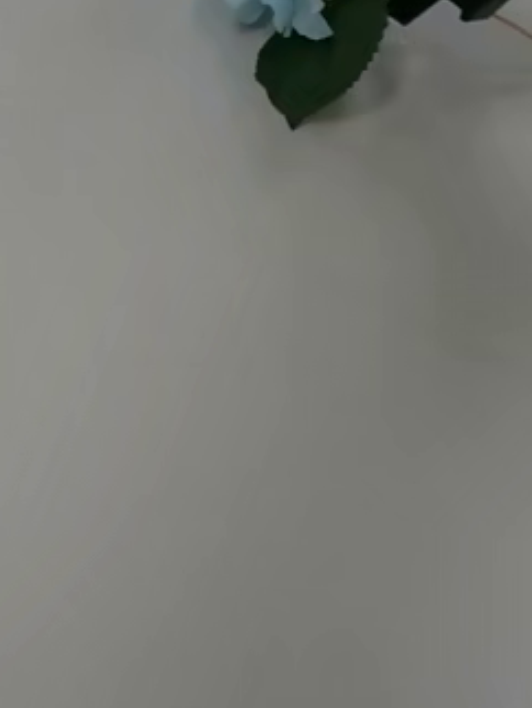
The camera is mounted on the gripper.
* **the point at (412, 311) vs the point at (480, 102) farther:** The point at (480, 102).
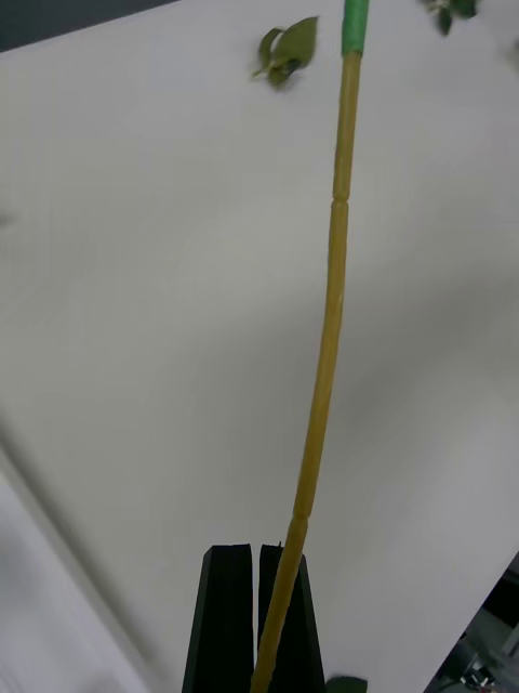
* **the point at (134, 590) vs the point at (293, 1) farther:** The point at (293, 1).
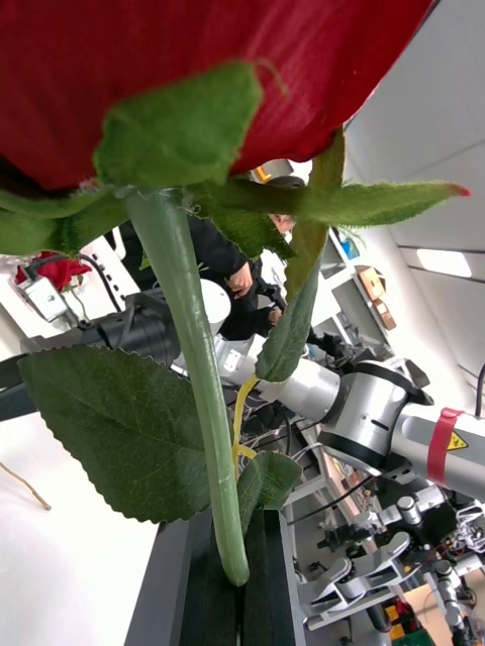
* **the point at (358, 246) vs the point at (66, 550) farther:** The point at (358, 246).
